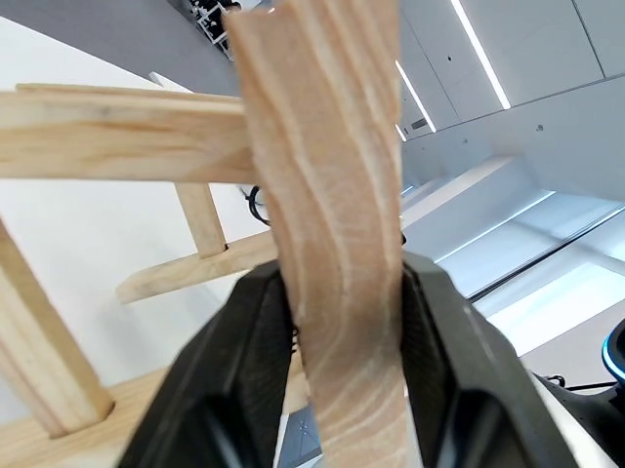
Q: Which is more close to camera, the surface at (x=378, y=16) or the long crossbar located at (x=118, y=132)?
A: surface at (x=378, y=16)
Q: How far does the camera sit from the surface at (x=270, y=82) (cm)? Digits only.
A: 6.2
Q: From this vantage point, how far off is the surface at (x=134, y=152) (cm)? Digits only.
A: 8.6
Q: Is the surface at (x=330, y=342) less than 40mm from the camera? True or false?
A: false
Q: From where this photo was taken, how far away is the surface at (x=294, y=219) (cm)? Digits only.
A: 6.7
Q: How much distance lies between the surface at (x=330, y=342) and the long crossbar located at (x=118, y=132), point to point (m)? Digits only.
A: 0.083
